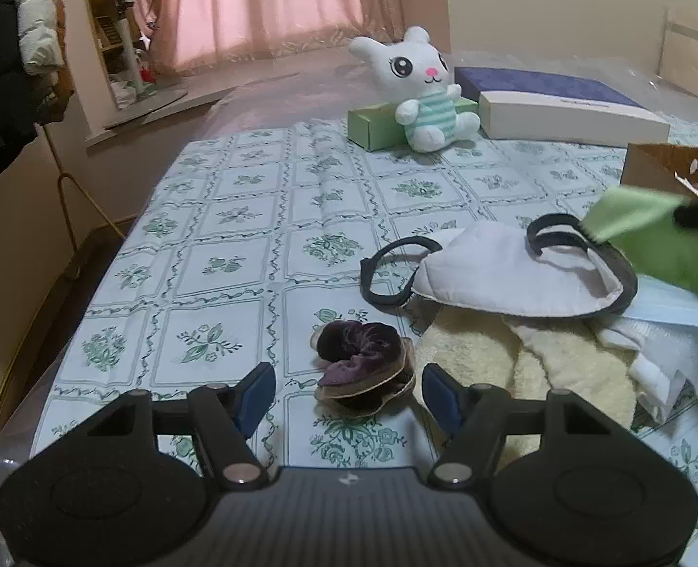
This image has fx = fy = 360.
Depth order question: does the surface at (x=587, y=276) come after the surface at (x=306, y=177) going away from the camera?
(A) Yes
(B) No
(B)
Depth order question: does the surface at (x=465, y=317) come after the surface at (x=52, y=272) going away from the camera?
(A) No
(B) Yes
(A)
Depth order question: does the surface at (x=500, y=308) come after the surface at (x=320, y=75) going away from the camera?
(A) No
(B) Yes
(A)
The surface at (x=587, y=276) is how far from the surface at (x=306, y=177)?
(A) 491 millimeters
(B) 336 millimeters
(B)
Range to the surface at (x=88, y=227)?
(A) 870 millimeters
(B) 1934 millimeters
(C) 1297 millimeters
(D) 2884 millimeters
(C)
